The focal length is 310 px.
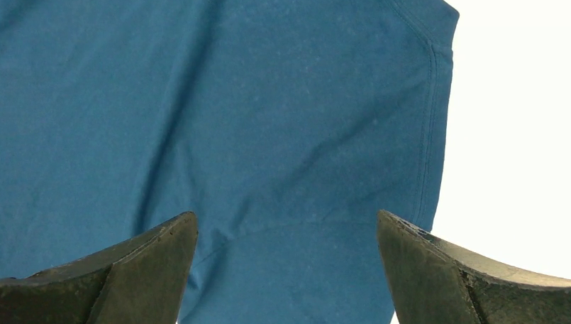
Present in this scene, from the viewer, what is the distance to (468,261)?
0.083 metres

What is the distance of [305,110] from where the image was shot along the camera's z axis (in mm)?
233

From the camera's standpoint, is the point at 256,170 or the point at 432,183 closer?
the point at 432,183

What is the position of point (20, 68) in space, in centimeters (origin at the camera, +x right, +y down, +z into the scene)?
(-25.9, -9.1, 30.2)

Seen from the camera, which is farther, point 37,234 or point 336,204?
point 37,234

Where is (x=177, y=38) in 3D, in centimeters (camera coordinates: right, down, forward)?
(-8.9, -10.1, 25.5)

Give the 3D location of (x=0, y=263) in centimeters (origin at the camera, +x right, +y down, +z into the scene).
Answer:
(-31.6, 11.2, 34.0)

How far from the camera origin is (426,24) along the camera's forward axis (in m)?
0.206

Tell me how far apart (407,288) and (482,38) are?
0.177 metres

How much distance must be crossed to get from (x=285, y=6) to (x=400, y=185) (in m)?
0.156

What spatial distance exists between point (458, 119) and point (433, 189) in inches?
1.98

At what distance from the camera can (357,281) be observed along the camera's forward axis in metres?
0.237

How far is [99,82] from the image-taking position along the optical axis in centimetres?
27.9

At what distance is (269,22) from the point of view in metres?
0.234

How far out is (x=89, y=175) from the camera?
0.962 ft

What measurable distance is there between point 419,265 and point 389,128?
0.451 ft

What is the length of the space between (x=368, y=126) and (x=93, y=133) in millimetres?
247

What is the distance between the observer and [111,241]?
295 millimetres

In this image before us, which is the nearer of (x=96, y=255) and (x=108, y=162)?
(x=96, y=255)

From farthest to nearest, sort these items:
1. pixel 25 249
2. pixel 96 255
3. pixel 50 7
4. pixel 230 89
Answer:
pixel 25 249, pixel 50 7, pixel 230 89, pixel 96 255

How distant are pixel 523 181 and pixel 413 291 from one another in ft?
0.509

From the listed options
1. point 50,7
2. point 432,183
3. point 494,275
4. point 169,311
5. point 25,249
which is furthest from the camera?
point 25,249

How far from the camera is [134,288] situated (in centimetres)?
8.7
